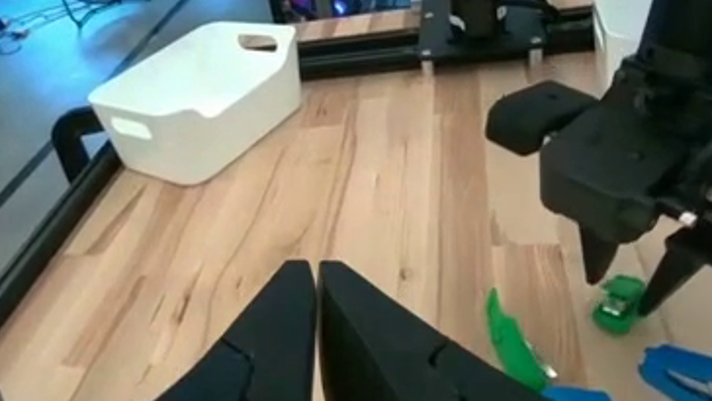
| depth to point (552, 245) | 0.454 m |
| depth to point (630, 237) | 0.293 m |
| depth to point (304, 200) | 0.538 m |
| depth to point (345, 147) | 0.598 m |
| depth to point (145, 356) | 0.415 m |
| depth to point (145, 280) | 0.480 m |
